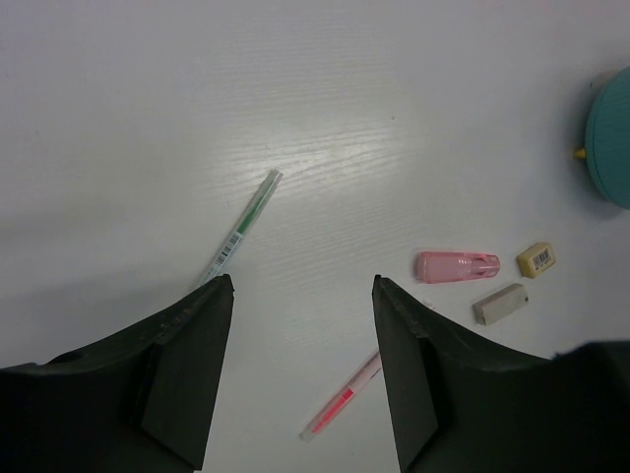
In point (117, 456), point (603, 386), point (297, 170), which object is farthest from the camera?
point (297, 170)

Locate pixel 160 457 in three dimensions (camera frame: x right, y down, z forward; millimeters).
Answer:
(-35, 48, 84)

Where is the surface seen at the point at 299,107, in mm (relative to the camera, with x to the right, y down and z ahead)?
(-14, -95, 284)

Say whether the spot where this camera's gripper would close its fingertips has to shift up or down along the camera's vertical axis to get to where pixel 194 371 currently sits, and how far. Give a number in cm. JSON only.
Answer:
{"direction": "down", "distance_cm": 1.9}

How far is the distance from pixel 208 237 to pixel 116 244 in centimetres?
5.8

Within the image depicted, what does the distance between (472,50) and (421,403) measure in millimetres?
335

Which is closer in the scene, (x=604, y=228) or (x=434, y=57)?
(x=434, y=57)

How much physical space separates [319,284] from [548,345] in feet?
0.87

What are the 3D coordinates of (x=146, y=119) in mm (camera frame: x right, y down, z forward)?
(-112, -76, 250)

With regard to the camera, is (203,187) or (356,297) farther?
(356,297)

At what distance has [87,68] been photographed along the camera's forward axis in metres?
0.24

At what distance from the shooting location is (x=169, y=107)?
254mm

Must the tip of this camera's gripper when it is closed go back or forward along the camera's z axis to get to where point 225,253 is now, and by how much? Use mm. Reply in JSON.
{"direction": "forward", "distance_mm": 122}

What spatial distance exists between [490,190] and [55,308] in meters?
0.35

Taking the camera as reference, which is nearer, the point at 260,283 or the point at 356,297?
the point at 260,283

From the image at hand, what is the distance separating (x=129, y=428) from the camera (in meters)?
0.07

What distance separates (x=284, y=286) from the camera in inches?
11.48

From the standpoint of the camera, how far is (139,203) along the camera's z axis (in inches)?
9.95

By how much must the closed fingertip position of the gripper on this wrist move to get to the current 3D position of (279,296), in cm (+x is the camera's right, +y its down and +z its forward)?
(-2.3, 2.6, 14.1)

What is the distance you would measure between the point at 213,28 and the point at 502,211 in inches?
11.29

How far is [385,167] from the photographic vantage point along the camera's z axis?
31.2 centimetres

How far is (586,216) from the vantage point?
0.40 m

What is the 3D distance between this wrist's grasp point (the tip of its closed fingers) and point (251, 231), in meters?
0.14

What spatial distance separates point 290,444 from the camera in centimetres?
30.5

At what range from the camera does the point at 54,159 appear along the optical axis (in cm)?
23.4

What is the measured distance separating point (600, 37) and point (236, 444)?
0.50m

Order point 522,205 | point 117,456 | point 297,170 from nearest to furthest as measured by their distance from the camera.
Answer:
point 117,456, point 297,170, point 522,205
